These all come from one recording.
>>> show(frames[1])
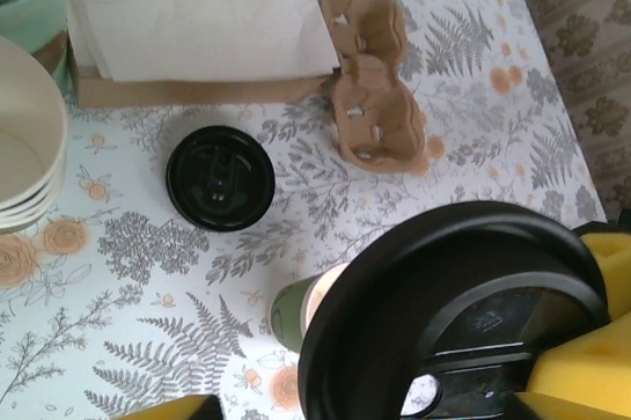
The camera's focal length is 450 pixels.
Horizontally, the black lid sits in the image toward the left.
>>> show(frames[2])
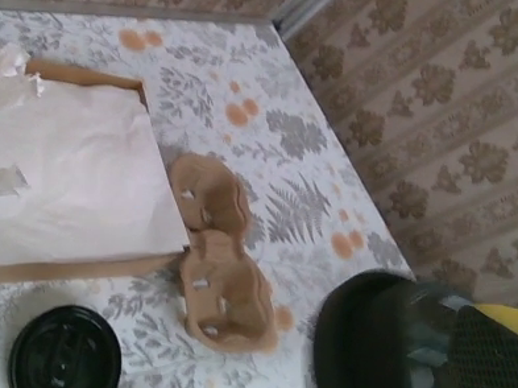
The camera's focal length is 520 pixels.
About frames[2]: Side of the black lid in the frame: left.
